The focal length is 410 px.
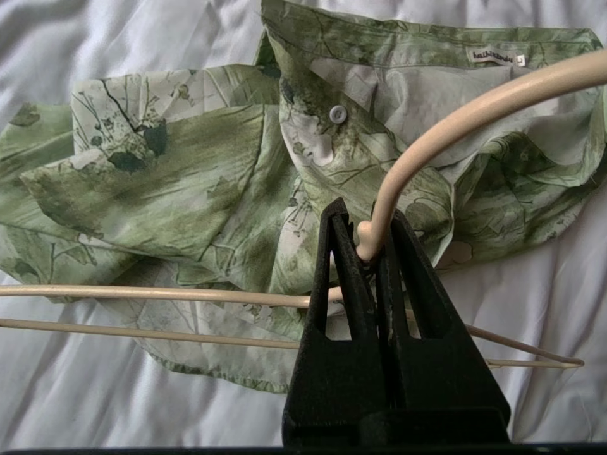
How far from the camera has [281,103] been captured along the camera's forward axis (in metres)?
0.278

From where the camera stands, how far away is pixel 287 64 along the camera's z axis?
26.4 cm

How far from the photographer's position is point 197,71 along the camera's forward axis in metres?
0.294

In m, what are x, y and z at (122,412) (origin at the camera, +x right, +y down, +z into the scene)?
(-0.149, 0.153, 0.346)

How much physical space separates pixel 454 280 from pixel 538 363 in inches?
4.61

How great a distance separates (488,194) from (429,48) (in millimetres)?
130

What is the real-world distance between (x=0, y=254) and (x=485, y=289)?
394 mm

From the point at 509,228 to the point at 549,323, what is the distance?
0.375 ft

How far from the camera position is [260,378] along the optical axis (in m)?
0.353

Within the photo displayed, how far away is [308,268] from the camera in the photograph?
265mm

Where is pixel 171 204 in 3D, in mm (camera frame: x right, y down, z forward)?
(-92, -16, 292)

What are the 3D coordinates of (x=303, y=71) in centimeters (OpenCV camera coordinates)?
(0.0, -10.2, 26.8)

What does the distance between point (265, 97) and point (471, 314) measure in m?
0.262

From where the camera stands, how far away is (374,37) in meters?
0.319

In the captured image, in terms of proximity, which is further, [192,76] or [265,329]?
[265,329]

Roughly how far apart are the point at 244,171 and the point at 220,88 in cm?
6.2

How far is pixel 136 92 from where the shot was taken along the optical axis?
28.6 cm

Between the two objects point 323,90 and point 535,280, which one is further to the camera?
point 535,280

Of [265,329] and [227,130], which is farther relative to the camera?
[265,329]

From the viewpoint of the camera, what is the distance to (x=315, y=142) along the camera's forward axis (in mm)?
279

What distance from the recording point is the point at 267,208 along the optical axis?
28.1cm
